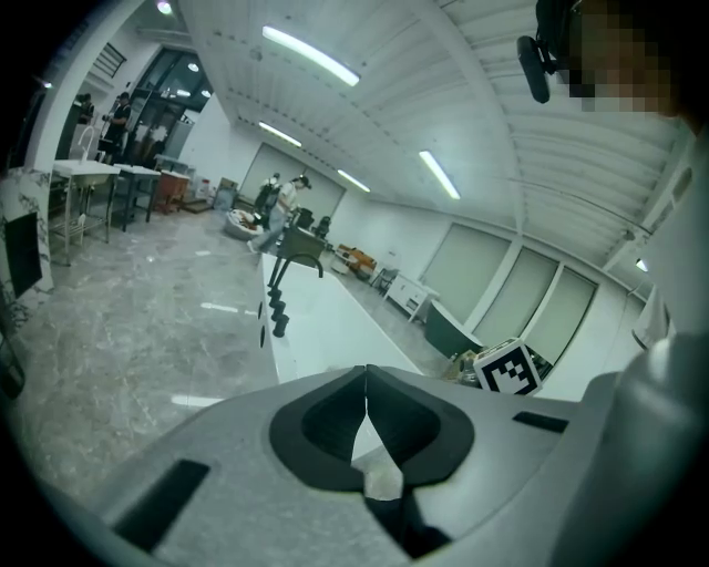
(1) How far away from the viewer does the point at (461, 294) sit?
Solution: 3.31 meters
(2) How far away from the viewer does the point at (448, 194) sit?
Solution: 3.14 meters
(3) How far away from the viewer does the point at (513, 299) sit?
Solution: 2.50 meters
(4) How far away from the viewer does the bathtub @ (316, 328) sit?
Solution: 1.47 meters
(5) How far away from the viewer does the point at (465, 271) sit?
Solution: 3.34 meters
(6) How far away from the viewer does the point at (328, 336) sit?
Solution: 1.38 meters
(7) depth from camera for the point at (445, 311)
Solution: 3.12 meters
